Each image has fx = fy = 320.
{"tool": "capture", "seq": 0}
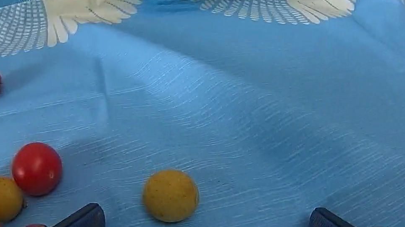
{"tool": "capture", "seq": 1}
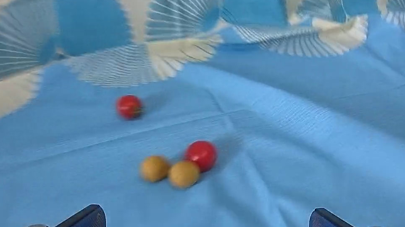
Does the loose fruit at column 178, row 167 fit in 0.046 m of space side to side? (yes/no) Yes
